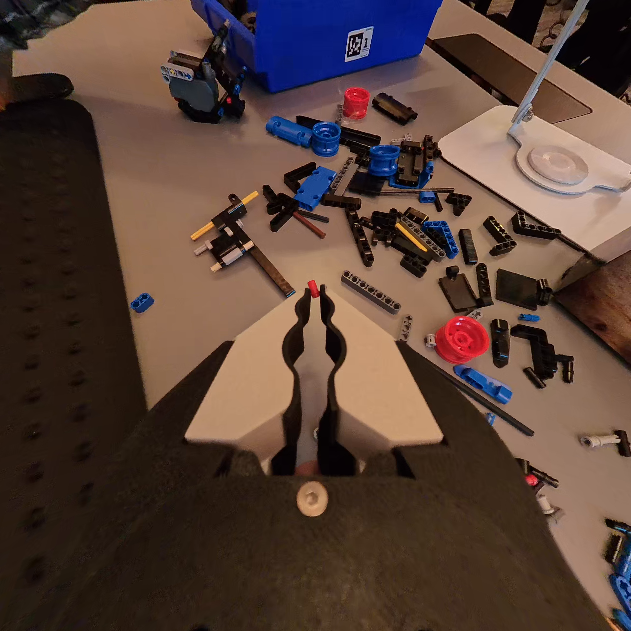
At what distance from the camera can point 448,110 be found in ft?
1.145

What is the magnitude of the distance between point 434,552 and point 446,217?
28.3 cm

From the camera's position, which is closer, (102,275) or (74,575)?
(74,575)

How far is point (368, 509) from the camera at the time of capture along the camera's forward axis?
0.048 meters

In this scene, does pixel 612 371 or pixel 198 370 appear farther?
pixel 612 371

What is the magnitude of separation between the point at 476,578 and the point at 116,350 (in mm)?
208

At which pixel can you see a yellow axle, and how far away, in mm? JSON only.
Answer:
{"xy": [249, 198], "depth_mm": 241}

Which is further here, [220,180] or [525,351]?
[220,180]

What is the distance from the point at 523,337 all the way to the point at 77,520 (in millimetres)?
304

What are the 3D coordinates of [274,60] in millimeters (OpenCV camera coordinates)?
(-49, -302, 314)

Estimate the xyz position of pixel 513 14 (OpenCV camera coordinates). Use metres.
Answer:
(1.170, -1.782, 1.567)

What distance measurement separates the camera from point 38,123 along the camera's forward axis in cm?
26.6

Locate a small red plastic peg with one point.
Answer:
[313, 288]

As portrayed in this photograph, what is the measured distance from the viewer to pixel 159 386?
7.12 inches

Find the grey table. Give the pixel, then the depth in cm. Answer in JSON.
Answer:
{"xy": [177, 177], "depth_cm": 27.0}

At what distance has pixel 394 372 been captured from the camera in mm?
82

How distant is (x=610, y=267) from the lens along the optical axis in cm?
18.0

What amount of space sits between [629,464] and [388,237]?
22.8cm

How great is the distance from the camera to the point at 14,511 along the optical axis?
0.131m

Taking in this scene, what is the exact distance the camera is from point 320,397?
183mm
